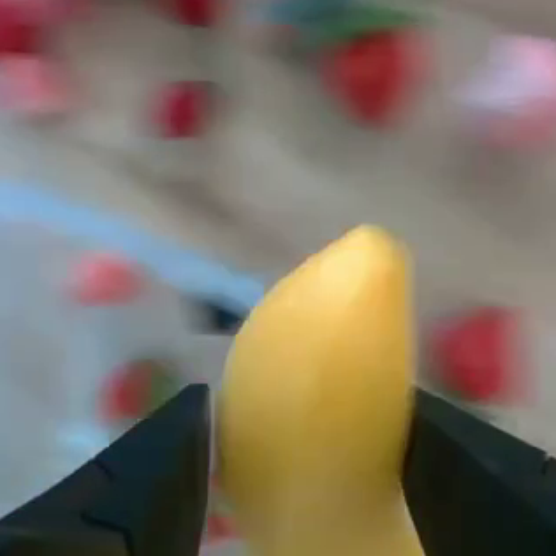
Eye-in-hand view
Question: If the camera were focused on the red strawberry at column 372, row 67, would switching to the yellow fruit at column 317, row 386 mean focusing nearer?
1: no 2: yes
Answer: 2

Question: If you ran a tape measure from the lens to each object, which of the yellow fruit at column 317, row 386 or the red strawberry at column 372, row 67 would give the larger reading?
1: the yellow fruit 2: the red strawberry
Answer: 2

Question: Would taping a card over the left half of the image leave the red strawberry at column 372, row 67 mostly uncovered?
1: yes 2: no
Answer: 1

